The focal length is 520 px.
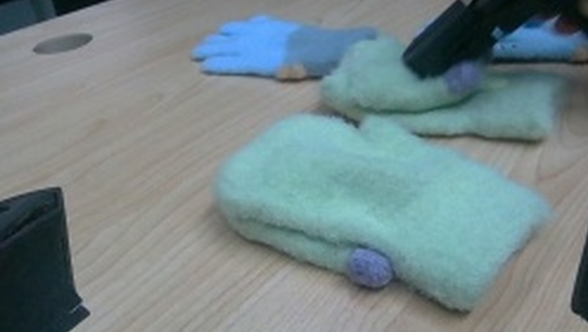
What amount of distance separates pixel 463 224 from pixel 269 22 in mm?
266

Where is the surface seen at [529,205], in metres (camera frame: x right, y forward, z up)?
(0.083, 0.183, -0.014)

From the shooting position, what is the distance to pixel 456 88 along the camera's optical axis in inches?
9.93

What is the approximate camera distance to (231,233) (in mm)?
207

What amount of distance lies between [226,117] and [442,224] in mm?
156

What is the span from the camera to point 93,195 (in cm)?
23.7

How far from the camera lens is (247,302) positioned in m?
0.175

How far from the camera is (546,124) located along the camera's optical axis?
242 mm

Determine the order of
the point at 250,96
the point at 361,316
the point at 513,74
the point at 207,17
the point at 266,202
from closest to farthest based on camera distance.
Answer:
the point at 361,316 → the point at 266,202 → the point at 513,74 → the point at 250,96 → the point at 207,17

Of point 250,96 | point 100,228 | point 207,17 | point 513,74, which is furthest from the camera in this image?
point 207,17

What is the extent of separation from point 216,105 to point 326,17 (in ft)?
0.555

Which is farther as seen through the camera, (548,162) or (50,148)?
(50,148)

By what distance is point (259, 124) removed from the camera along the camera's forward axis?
28.4cm

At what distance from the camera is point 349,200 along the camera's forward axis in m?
0.186

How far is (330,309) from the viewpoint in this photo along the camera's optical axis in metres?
0.170

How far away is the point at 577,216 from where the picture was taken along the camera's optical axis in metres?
0.201

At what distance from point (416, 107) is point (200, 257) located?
0.429 ft

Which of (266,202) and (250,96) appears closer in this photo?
(266,202)

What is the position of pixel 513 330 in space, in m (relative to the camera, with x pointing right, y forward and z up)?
(0.067, 0.158, -0.051)

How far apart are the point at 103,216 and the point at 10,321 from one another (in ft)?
0.510

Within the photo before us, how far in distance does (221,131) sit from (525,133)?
5.95 inches

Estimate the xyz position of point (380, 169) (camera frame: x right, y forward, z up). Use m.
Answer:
(0.032, 0.196, -0.002)
